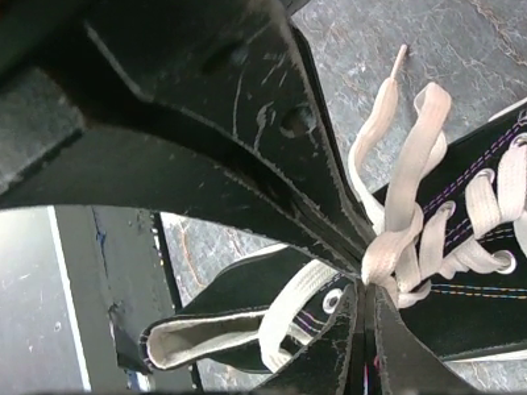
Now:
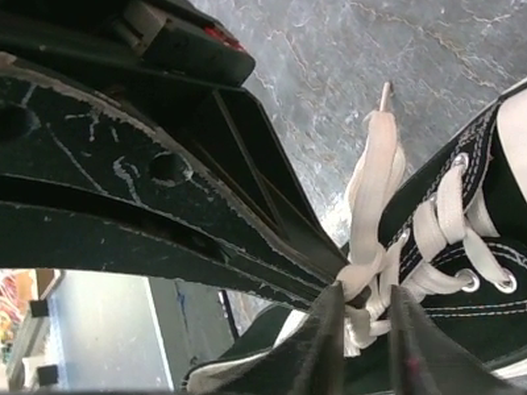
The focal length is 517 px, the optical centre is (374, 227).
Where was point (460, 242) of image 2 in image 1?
[510, 223]
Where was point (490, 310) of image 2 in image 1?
[523, 294]
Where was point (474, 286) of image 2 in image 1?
[510, 269]
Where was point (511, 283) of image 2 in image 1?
out of view
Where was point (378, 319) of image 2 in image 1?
[410, 291]
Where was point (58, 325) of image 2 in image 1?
out of view
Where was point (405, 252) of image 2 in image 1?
[451, 225]
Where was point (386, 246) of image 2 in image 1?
[426, 216]
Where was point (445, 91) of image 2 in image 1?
[477, 62]
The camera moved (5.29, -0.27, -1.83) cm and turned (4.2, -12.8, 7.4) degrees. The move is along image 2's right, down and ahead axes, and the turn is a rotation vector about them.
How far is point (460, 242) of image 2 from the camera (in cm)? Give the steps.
Match in image 1: (510, 223)
Lens distortion: small
Without the rotation = (510, 223) rotated by (-4.2, 12.8, -7.4) degrees = (644, 235)
Disparity in x = 644 - 460 = 184 px
Pixels from centre = 644 - 374 = 270 px
Depth = (focal length · move right - pixels from centre · move ahead) / disparity = (517 · 5.29 - 270 · (-1.83)) / 184 = (2734.93 - (-494.1)) / 184 = 3229.03 / 184 = 17.5 cm
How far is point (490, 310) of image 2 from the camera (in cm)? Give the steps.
Match in image 1: (523, 294)
Lens distortion: small
Without the rotation = (523, 294) rotated by (-4.2, 12.8, -7.4) degrees = (673, 312)
Disparity in x = 673 - 490 = 183 px
Pixels from centre = 673 - 374 = 299 px
Depth = (focal length · move right - pixels from centre · move ahead) / disparity = (517 · 5.29 - 299 · (-1.83)) / 183 = (2734.93 - (-547.17)) / 183 = 3282.1 / 183 = 17.9 cm
